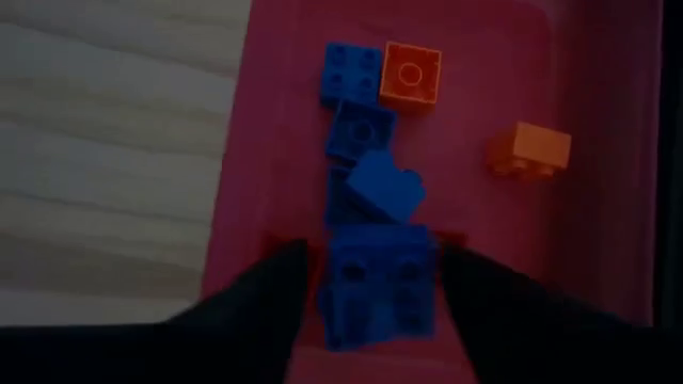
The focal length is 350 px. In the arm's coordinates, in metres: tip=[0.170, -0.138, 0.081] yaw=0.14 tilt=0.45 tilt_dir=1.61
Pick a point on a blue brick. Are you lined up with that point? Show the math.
Blue brick: at (380, 283)
Going straight down, the gripper lands at: (375, 250)
Offset right in the image ~ 0.001 m
Offset up in the image ~ -0.011 m
Image right, in the arm's axes = (cos(yaw), sin(yaw)) = (cos(0.14), sin(0.14)) = (0.990, 0.140)
Image up, in the arm's axes = (-sin(yaw), cos(yaw)) = (-0.140, 0.990)
Move = offset right * image right + offset up * image up = 0.001 * (0.990, 0.140) + (-0.011) * (-0.140, 0.990) = (0.003, -0.011) m
Target = tip + move = (0.170, -0.138) + (0.003, -0.011) = (0.173, -0.149) m
Distance to move = sqrt(0.003**2 + (-0.011)**2) = 0.011 m
Lined up (within 0.02 m)? 0.011 < 0.02, so yes
